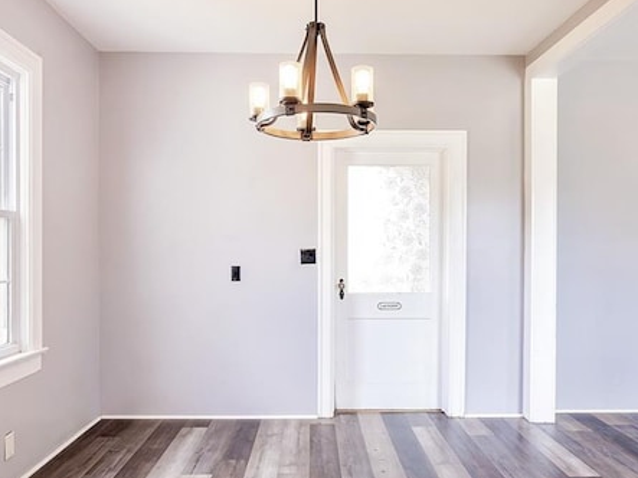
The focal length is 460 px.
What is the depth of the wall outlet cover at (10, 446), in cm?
240.6
